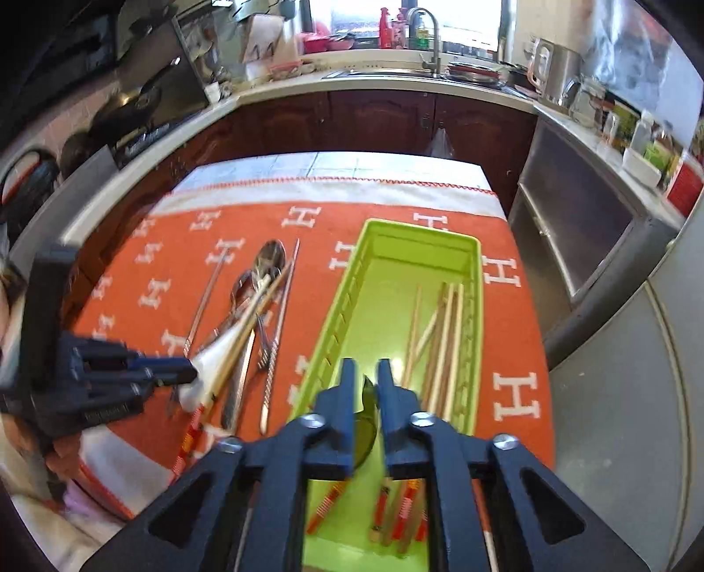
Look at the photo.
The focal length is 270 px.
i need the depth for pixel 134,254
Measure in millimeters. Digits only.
349
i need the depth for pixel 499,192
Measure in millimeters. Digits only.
976
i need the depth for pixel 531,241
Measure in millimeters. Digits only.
813
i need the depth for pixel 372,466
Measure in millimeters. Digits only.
182
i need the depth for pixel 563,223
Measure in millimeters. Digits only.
596
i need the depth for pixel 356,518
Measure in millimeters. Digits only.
155
